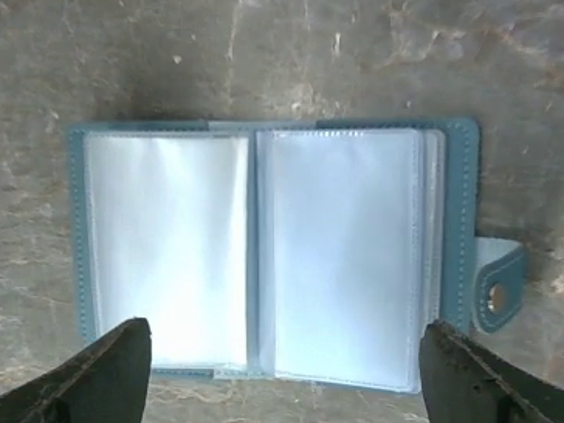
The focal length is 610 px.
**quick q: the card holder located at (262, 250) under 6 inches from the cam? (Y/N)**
N

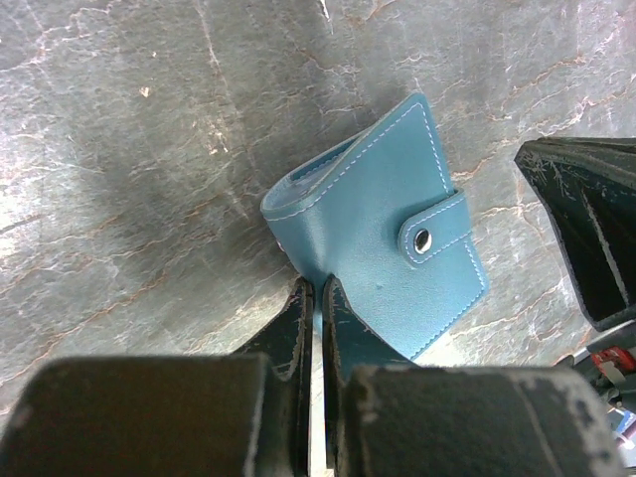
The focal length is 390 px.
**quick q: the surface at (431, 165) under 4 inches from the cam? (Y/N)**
N

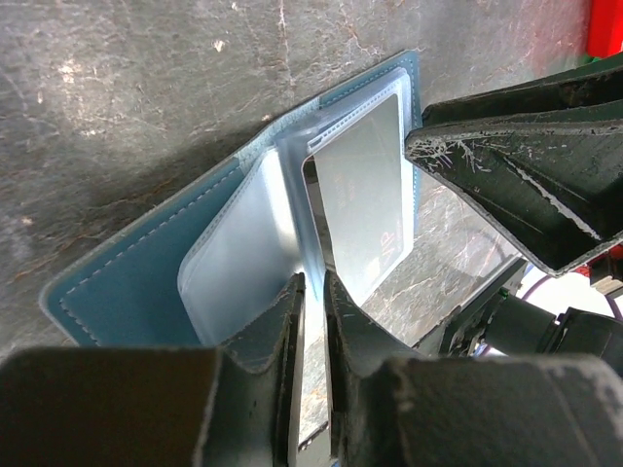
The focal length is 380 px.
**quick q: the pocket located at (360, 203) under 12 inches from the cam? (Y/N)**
Y

